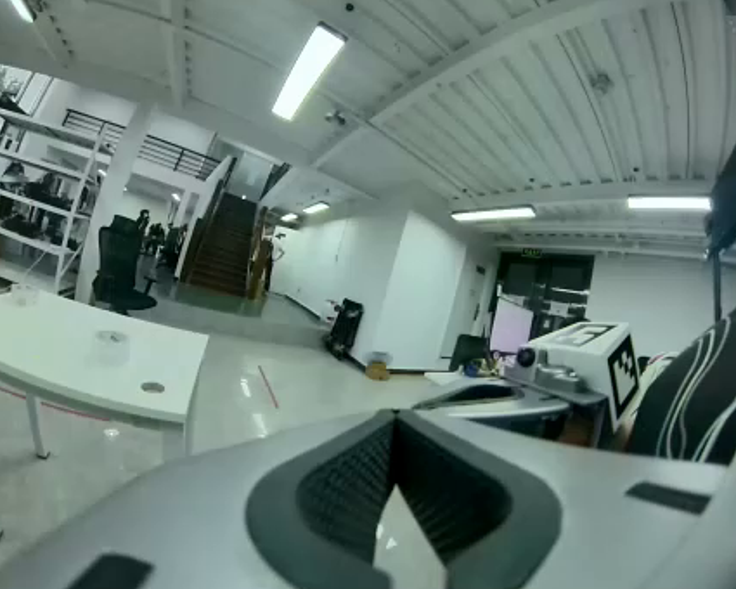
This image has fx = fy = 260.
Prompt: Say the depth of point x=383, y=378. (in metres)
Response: approx. 3.21 m

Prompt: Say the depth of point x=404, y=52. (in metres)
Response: approx. 1.37 m

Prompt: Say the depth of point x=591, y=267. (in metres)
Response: approx. 3.06 m

